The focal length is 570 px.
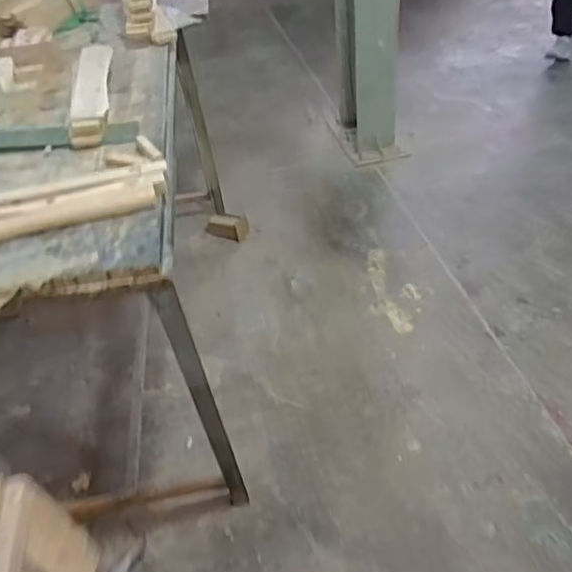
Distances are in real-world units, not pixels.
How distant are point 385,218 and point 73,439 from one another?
1.533m

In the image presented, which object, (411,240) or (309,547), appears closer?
(309,547)

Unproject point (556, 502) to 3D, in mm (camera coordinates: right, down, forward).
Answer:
(768, 613, 1500)

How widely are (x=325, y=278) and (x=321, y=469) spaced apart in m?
0.857

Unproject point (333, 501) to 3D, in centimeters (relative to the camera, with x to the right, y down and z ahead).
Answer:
(14.0, 64.1, 161.2)

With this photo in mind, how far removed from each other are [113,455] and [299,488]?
0.669 metres

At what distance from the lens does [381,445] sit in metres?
1.703

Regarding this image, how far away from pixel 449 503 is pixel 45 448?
1320 mm

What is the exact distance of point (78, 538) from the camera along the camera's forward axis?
0.664 metres

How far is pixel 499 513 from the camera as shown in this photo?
148.0 centimetres

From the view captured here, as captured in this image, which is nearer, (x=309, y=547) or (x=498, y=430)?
(x=309, y=547)

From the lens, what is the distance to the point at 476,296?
7.057 feet

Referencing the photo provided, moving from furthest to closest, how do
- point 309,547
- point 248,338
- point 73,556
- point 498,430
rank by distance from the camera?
point 248,338 → point 498,430 → point 309,547 → point 73,556

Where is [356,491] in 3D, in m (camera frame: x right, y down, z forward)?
(0.210, 0.615, 1.624)

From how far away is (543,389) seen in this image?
1.760 meters

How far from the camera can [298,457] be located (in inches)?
67.19

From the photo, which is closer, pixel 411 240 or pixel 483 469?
pixel 483 469

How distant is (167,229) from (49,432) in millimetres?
1122

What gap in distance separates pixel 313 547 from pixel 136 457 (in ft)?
1.909

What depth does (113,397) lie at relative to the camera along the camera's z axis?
2025mm

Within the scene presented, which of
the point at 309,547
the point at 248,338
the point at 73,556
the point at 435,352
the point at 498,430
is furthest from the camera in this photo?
the point at 248,338

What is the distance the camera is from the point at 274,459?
1.639 m

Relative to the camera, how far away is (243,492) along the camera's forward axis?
1.543 m
